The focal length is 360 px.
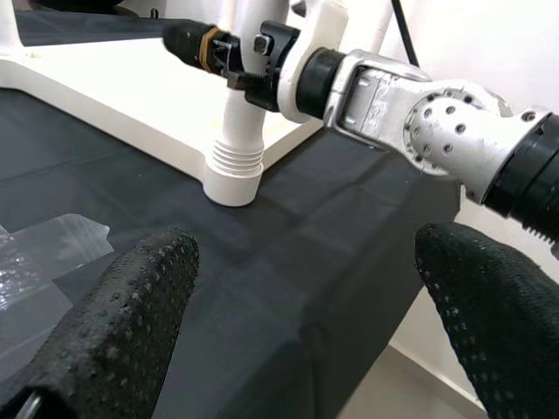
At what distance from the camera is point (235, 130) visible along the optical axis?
0.969ft

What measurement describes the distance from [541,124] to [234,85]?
0.182 m

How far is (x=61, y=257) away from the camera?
0.758ft

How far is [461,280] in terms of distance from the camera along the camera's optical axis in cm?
8.2

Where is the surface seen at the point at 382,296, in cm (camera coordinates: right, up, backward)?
(8.3, -7.4, -29.5)

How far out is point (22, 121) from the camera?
0.353 m

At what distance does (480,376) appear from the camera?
7.3cm

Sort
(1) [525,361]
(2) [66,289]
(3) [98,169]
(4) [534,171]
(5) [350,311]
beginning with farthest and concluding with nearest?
(3) [98,169], (5) [350,311], (2) [66,289], (4) [534,171], (1) [525,361]

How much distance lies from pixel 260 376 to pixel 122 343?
0.155 meters

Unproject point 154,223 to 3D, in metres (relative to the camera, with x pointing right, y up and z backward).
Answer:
(-0.103, -0.012, -0.281)

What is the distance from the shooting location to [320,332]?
0.767 feet

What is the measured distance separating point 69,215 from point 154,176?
0.087 metres

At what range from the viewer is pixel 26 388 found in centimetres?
5.1

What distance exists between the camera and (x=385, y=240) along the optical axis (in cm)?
33.9

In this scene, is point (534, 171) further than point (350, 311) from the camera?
No

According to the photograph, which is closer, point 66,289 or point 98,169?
point 66,289

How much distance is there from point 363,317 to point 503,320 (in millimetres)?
211

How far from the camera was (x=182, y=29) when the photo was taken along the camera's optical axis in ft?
0.843

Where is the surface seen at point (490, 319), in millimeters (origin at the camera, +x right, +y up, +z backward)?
(42, -23, -71)

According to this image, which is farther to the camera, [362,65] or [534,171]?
[362,65]

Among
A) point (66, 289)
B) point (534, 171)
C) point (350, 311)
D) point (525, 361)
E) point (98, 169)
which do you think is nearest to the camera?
point (525, 361)

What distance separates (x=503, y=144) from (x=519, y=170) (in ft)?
0.050

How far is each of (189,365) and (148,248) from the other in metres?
0.138
